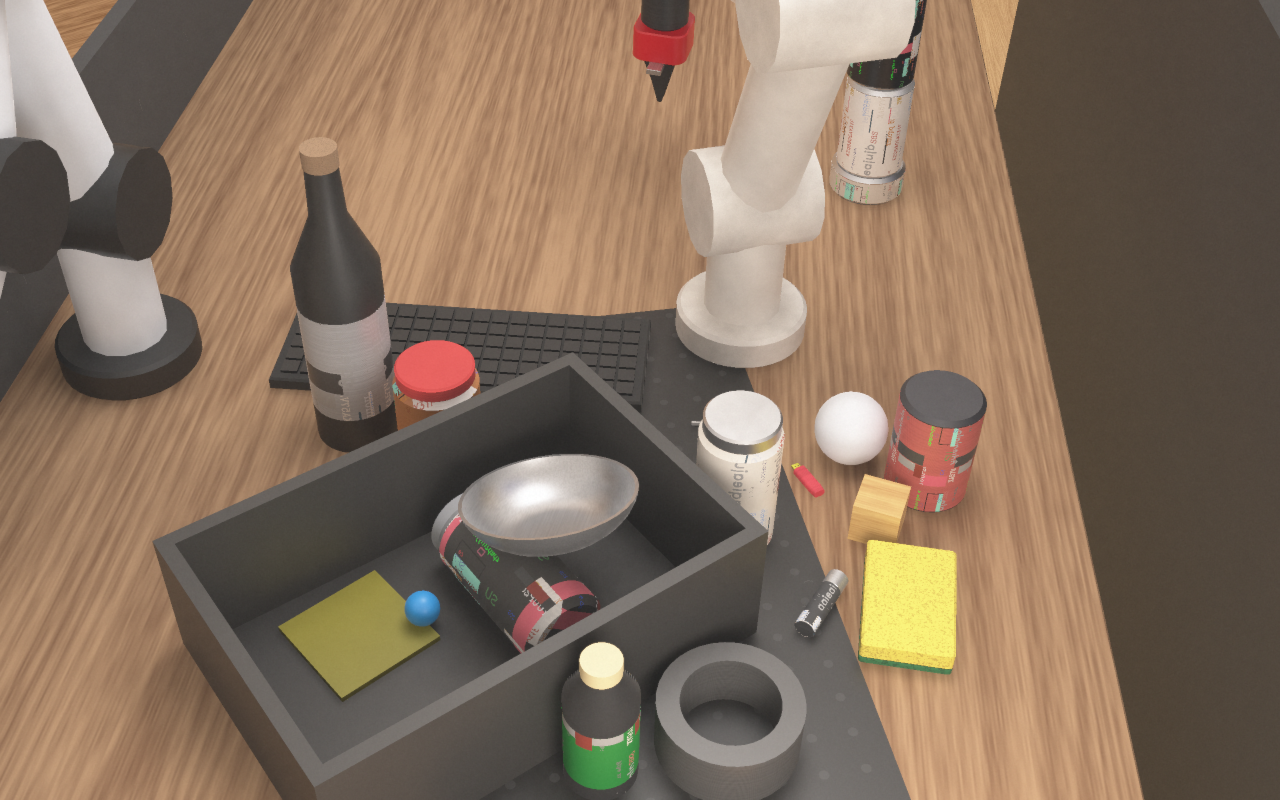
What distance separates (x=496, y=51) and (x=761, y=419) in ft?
3.036

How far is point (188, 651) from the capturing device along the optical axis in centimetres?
112.1

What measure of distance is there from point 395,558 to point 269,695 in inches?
10.27

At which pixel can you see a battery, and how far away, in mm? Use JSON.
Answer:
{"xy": [821, 603], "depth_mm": 1150}

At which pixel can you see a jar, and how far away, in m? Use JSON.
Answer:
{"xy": [512, 583], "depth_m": 1.091}

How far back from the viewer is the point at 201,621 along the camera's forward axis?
1.005 meters

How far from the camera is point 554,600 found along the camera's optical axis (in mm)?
1072

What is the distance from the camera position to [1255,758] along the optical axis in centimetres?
113.0

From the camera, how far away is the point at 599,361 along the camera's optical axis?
1378mm

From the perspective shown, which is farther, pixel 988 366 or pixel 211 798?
pixel 988 366

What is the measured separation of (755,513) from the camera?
1.169m

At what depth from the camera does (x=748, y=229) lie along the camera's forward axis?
4.254 ft

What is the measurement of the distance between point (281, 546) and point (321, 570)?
0.055 metres

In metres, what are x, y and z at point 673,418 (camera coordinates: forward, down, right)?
(1.340, 0.018, 0.032)

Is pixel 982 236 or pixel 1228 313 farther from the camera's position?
pixel 982 236

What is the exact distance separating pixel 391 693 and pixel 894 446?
477 mm

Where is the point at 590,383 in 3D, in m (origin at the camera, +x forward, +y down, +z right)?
(1.192, -0.014, -0.042)

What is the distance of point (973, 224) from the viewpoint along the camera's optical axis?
1.595 metres
